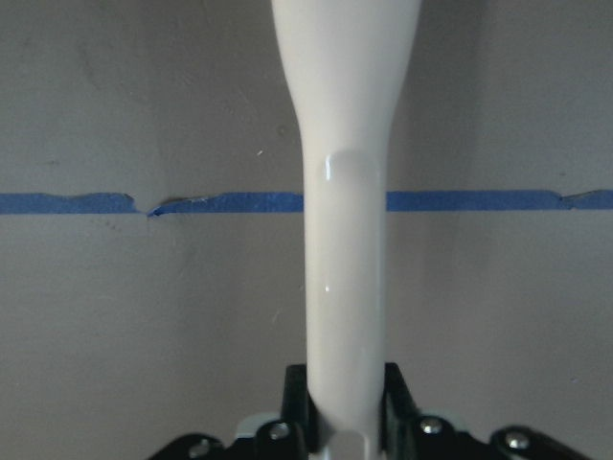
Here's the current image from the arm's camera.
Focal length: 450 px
Tell me the distance from the viewpoint to point (124, 28).

The distance between the lens and point (124, 28) is 0.166 meters.

What is the depth value of point (103, 180)?

From the viewpoint of this photo, point (103, 180) is 0.192 meters away.

Say whether point (224, 202) sits closer to the lens than point (91, 67) does. Reply YES or NO.

NO

what is distance of point (81, 345) to the camera

In this image, the depth of point (81, 345) is roughly 0.230 meters.

What's the camera's distance to point (306, 126)?

The z-distance from the camera to point (306, 126) is 0.133 meters.

Where along the depth axis is point (252, 103), counting from the camera?

Relative to the camera, point (252, 103) sits at a depth of 0.179 meters.

